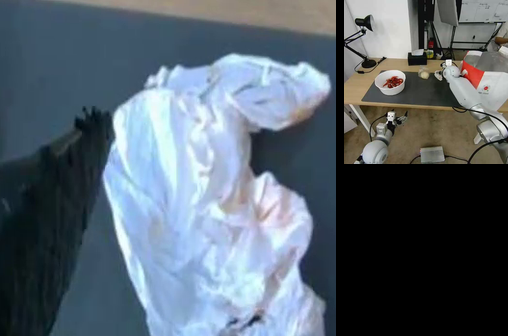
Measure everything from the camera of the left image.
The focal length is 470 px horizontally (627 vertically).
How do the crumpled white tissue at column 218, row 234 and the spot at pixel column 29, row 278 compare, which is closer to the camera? The spot at pixel column 29, row 278
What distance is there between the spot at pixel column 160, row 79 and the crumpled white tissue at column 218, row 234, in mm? 52 millimetres
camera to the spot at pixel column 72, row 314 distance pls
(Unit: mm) 156 millimetres
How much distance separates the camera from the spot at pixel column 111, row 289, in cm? 15.7 centimetres
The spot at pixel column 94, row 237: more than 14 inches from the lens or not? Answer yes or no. No
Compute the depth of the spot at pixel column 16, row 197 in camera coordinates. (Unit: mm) 92 millimetres
